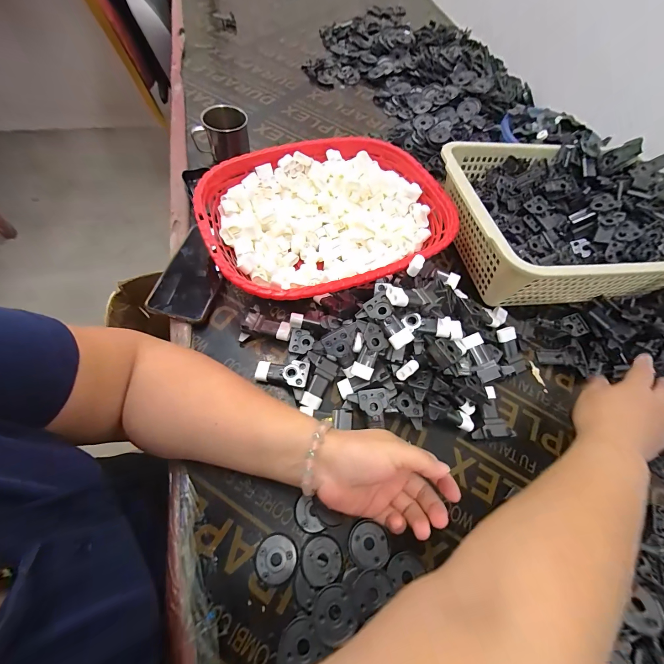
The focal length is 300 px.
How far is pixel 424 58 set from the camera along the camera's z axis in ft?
2.467

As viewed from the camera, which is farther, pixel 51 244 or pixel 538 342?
pixel 51 244

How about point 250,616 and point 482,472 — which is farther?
point 482,472

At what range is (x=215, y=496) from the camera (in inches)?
12.63

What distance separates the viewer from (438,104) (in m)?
0.687

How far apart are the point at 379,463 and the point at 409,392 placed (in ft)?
0.412

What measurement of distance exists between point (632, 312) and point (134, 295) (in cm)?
86.8

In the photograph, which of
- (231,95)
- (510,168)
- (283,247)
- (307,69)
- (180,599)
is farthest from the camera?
(307,69)

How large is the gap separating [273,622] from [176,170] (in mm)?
605

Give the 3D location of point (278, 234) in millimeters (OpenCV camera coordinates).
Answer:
(-81, -147, 449)

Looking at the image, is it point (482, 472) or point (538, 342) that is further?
point (538, 342)

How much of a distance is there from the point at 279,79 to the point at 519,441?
2.979 feet

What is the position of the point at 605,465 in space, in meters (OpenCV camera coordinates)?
(0.243, 0.119, 0.264)

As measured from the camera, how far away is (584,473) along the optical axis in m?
0.261

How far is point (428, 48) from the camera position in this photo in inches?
30.04

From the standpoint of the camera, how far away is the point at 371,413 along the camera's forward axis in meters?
0.350

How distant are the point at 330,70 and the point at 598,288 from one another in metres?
0.796

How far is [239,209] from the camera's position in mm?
434

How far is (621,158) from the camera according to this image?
495 mm

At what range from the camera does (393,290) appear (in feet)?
1.120

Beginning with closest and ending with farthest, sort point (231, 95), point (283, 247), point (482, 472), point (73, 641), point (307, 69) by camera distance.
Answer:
point (73, 641)
point (482, 472)
point (283, 247)
point (231, 95)
point (307, 69)

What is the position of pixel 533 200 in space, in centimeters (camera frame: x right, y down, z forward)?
(33.9, -22.1, 50.1)

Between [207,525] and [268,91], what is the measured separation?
33.74 inches
